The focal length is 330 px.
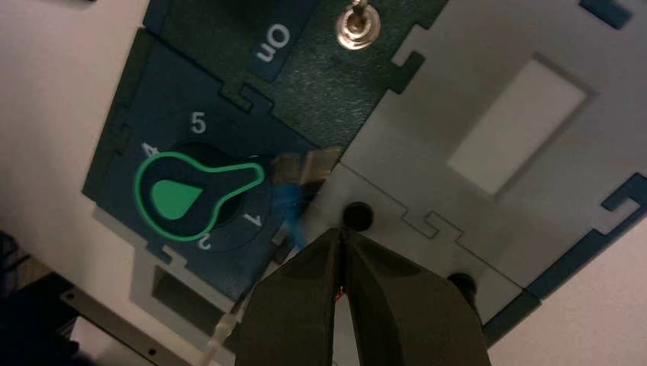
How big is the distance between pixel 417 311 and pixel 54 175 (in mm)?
351

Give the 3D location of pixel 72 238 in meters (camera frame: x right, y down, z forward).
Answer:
(-0.244, 0.056, 0.313)

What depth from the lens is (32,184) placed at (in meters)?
0.30

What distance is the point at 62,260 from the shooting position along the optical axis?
32.5 cm

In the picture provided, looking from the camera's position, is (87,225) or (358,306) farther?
(87,225)

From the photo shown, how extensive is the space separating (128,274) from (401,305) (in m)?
0.32

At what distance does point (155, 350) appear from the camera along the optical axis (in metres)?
0.33

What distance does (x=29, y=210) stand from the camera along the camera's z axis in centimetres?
31.6

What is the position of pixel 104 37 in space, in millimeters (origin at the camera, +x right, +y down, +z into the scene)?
(-167, -110, 246)

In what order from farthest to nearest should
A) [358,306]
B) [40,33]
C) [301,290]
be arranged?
[40,33] → [358,306] → [301,290]

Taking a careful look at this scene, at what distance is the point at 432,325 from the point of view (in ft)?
0.23

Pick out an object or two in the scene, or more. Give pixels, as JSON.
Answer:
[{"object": "green dial", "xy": [191, 197]}, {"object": "grey socket panel", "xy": [458, 114]}]

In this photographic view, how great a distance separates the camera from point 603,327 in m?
0.21

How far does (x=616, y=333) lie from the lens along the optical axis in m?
0.21

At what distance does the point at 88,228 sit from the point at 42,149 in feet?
0.27

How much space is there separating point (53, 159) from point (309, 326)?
331 mm

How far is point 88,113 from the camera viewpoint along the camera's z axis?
26.9 centimetres

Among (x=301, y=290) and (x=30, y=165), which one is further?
(x=30, y=165)
